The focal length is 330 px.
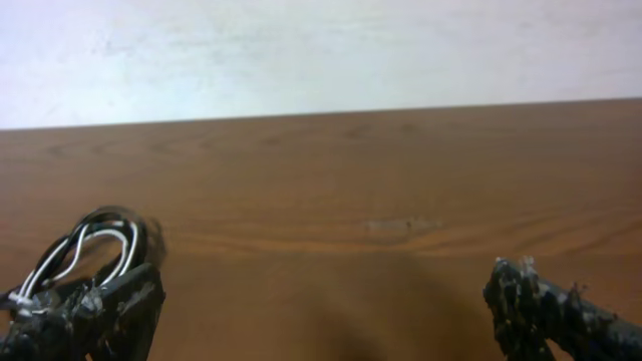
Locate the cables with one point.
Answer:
(91, 252)

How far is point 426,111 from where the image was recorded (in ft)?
1.879

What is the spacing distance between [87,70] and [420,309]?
68.3 cm

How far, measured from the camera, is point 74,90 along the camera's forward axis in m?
0.623

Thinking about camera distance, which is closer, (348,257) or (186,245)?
(348,257)

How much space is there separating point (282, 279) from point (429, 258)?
13.8cm

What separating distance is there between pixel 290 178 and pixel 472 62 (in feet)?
1.202

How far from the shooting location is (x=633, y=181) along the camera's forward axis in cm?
36.6

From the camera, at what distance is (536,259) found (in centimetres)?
28.9

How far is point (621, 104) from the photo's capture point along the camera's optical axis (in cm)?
52.7

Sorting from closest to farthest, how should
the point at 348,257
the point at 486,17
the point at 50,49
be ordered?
the point at 348,257 < the point at 486,17 < the point at 50,49

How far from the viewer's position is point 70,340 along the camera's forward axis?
0.201 ft

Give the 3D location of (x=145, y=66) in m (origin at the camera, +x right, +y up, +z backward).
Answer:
(-0.311, 0.204, -0.585)

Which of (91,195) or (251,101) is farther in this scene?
(251,101)

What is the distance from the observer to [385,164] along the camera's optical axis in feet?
1.450

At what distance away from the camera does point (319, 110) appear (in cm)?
60.6

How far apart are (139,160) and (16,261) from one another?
208 mm

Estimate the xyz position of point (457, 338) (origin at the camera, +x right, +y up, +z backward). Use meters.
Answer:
(0.103, -0.117, -0.238)
